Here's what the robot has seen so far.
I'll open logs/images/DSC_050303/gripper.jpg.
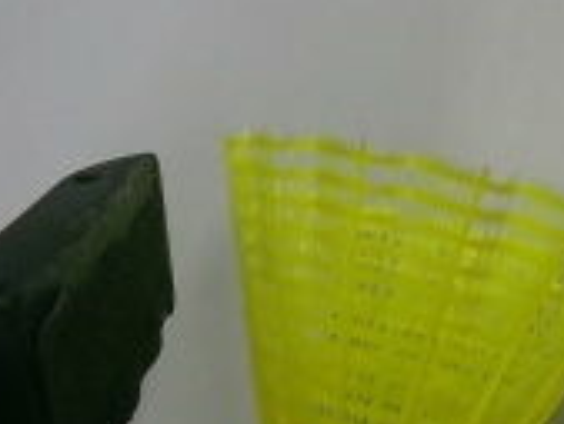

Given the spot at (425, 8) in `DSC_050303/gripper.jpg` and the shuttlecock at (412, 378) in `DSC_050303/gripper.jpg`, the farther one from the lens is the spot at (425, 8) in `DSC_050303/gripper.jpg`.
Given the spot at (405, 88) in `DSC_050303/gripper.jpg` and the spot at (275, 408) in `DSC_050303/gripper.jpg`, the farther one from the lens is the spot at (405, 88) in `DSC_050303/gripper.jpg`.
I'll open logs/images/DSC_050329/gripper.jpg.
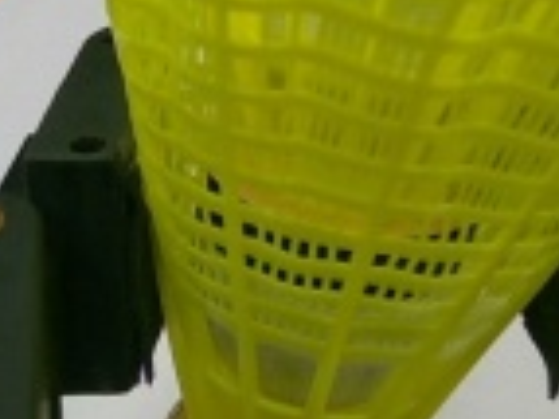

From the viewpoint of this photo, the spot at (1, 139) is 346 mm away.
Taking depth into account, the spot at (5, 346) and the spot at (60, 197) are 22 mm apart.
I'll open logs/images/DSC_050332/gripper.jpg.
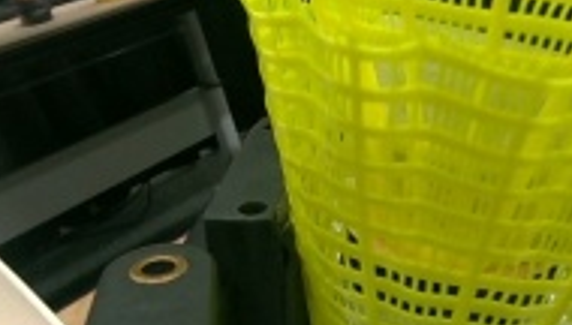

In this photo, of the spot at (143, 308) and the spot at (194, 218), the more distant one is the spot at (194, 218).
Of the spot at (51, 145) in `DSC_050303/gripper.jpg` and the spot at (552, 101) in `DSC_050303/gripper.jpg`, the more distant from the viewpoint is the spot at (51, 145) in `DSC_050303/gripper.jpg`.
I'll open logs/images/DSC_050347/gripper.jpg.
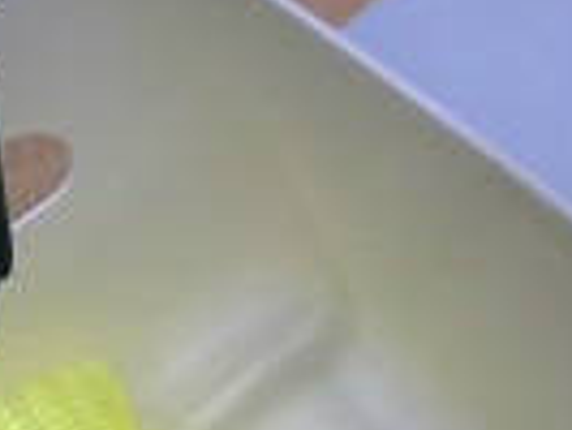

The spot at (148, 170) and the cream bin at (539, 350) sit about 119 mm from each other.
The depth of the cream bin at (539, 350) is 186 mm.
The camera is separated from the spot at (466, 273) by 191 mm.
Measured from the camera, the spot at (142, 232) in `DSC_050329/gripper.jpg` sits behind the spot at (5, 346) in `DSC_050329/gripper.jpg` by 24 mm.
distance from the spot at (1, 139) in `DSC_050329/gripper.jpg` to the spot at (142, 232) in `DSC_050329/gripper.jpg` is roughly 279 mm
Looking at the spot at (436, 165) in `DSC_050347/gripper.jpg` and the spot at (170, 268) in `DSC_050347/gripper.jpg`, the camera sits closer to the spot at (436, 165) in `DSC_050347/gripper.jpg`.
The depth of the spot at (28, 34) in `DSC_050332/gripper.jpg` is 1200 mm.
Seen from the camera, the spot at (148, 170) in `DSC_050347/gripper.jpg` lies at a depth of 255 mm.
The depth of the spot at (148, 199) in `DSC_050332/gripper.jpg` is 2289 mm.
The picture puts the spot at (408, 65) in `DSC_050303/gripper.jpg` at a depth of 153 mm.
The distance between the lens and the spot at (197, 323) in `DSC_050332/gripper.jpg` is 69 mm.
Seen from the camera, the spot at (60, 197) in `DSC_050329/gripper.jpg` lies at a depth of 82 mm.
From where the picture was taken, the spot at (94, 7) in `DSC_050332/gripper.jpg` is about 1343 mm away.
